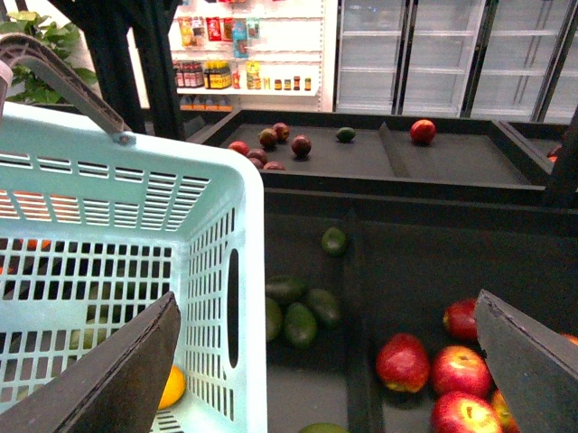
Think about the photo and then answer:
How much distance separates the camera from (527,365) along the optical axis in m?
0.080

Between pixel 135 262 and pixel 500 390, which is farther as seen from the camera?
pixel 135 262

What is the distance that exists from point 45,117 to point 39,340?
27.2 centimetres

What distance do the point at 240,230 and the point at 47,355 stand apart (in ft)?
0.912

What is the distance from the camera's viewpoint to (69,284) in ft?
1.401

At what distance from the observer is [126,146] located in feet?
0.925

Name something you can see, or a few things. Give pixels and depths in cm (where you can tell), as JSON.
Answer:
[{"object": "dark bin", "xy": [415, 262]}, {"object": "dark green egg-shaped avocados", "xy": [302, 325], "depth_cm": 62.8}]

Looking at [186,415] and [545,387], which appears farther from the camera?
[186,415]

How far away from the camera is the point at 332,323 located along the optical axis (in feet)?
2.188

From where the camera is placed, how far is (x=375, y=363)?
0.596 metres

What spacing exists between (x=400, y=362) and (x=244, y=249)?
1.243 ft

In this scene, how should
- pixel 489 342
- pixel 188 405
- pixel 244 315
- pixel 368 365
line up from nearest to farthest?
pixel 489 342 < pixel 244 315 < pixel 188 405 < pixel 368 365

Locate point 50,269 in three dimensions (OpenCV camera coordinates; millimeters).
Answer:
(-270, 55, 402)

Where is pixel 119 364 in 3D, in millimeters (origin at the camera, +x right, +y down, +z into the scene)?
(-35, 30, 73)

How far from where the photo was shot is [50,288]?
0.420m

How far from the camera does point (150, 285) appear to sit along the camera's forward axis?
1.517ft

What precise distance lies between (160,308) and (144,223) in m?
0.355

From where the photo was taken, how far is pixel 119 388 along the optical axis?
0.243ft
